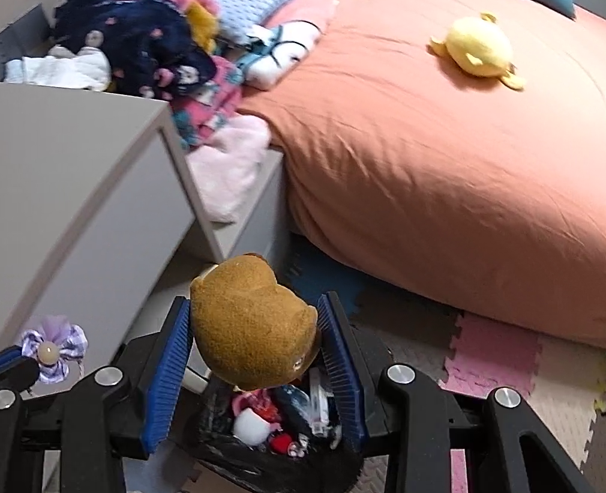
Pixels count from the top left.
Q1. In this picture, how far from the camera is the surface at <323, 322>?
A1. Estimated at 110 millimetres.

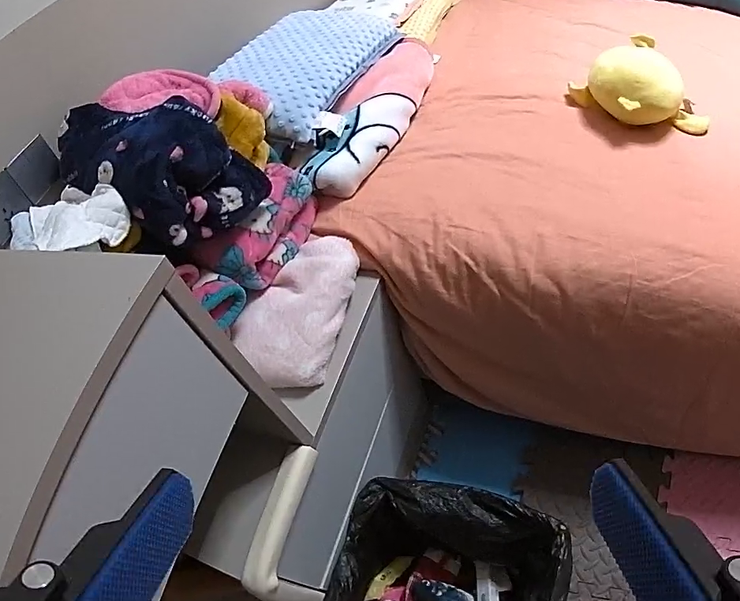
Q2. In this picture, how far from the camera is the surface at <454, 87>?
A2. Estimated at 918 millimetres.

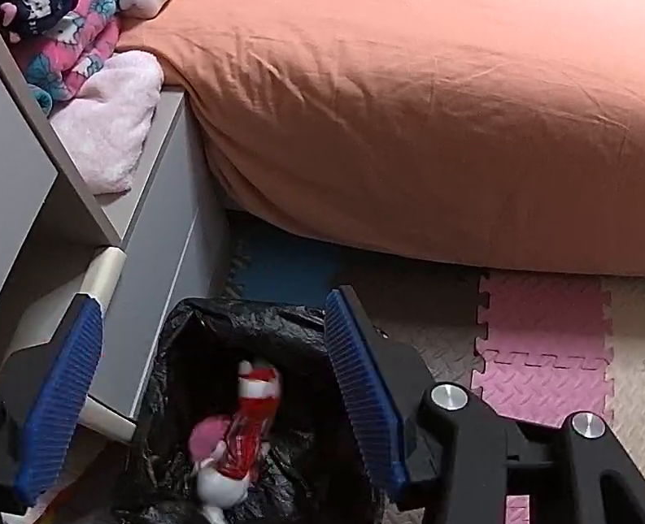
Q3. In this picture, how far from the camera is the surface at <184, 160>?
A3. Estimated at 710 millimetres.

